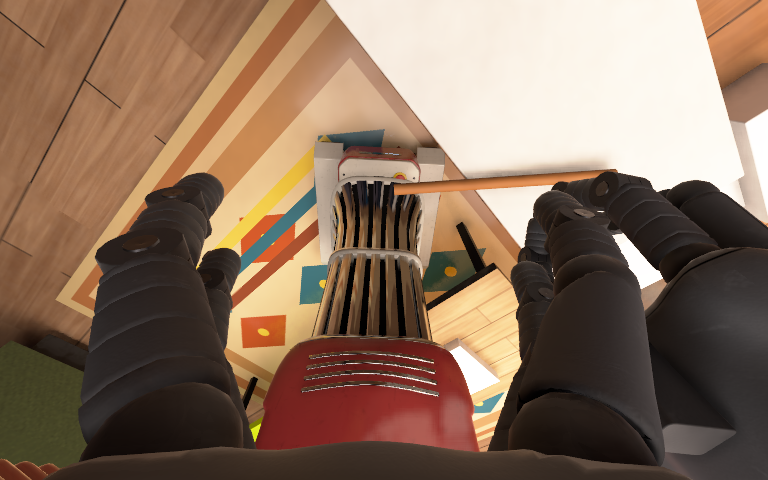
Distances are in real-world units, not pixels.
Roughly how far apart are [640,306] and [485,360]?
1.239 meters

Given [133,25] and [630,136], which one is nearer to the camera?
[630,136]

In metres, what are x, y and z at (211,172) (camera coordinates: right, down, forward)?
(-0.711, -0.278, 1.212)

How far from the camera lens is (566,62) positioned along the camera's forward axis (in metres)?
0.256

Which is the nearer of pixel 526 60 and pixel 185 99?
pixel 526 60

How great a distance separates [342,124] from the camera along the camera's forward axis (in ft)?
3.663

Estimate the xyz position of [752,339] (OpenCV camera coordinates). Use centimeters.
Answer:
(10.3, 2.8, 8.2)

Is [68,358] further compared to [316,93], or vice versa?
[68,358]

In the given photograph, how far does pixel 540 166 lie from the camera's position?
0.996 ft

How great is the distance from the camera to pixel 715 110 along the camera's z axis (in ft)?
0.906

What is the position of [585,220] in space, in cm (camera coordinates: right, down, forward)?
(6.7, -0.6, 9.7)

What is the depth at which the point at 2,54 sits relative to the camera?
101.2 cm

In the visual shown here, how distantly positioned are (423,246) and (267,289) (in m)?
0.855

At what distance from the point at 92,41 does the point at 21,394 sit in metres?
1.659

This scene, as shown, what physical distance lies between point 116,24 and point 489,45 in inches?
52.23

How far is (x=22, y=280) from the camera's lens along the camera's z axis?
1.522 metres

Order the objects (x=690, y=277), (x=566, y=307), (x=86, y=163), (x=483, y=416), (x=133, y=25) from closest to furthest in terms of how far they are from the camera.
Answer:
(x=566, y=307)
(x=690, y=277)
(x=133, y=25)
(x=86, y=163)
(x=483, y=416)

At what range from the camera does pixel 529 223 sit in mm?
201

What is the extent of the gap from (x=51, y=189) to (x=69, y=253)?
34.7 centimetres

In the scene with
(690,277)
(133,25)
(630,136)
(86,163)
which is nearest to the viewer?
(690,277)

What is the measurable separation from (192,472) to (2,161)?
1966mm

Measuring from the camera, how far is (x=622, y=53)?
253mm

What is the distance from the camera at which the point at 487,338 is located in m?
1.096
